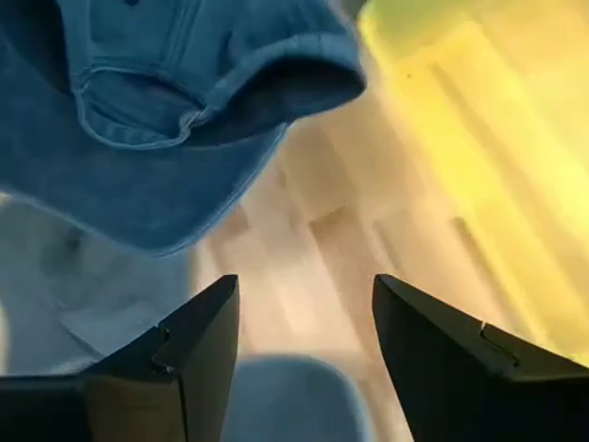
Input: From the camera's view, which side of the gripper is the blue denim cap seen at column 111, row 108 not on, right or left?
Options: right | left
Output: right
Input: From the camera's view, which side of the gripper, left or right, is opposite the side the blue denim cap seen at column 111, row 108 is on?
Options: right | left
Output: right
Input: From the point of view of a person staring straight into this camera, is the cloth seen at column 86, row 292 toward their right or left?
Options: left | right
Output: right
